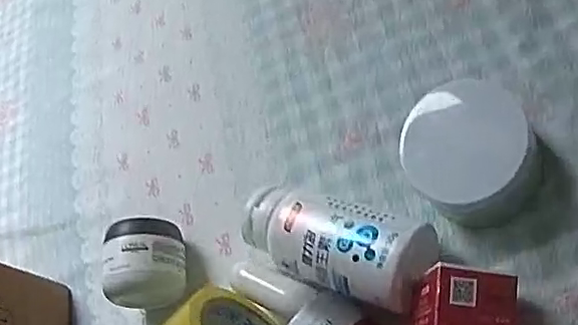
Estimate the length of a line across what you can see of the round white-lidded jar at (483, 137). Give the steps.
Real size ≈ 6.9 cm
Endpoints: (429, 201), (518, 97)
Size in pixels = sqrt((518 - 429)^2 + (201 - 97)^2) = 137 px
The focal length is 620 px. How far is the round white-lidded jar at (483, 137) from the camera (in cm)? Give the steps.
Depth = focal length * real size / size in pixels = 620 * 6.9 / 137 = 31.2 cm
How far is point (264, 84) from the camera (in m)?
0.416
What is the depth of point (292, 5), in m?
0.431
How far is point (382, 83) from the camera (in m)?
0.380
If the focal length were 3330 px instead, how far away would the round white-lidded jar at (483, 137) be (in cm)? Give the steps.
Depth = focal length * real size / size in pixels = 3330 * 6.9 / 137 = 167.7 cm
